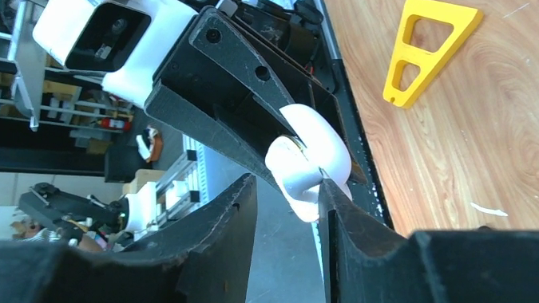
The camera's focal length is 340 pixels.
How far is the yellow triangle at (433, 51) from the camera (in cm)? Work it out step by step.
Actual size ≈ 9.8 cm
Edges: (424, 91), (445, 3)
Apparent size = √((445 - 424)² + (91 - 3)²) = 90 px
Depth = focal length · actual size / apparent size = 340 · 9.8 / 90 = 37.0 cm
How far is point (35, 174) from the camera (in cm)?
379.5
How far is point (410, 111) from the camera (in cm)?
41.0
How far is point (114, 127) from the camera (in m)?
4.602
